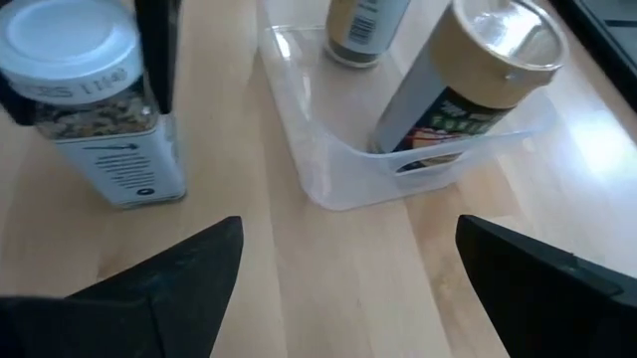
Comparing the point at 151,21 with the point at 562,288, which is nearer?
the point at 562,288

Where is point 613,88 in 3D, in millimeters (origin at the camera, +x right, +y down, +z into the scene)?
(321, -101, 349)

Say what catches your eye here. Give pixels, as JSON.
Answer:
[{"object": "clear tray", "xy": [342, 158]}]

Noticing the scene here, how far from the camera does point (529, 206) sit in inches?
9.88

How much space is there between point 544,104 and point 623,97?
112mm

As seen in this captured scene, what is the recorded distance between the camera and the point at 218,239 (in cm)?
8.5

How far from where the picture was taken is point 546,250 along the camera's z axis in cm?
8.1

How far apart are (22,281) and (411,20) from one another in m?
0.376

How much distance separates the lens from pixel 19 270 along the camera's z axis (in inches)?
6.53

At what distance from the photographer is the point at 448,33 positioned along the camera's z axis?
14.7cm

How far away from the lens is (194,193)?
204mm

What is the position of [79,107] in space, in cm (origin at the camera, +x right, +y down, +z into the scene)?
(-8.4, -2.6, 11.3)

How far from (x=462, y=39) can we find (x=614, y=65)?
1.130 ft

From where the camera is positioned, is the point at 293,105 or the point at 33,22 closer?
the point at 33,22

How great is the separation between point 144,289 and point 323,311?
14.3 centimetres

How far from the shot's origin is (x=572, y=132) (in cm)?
30.3

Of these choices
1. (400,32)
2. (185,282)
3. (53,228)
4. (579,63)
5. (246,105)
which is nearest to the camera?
(185,282)

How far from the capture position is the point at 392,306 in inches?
7.66
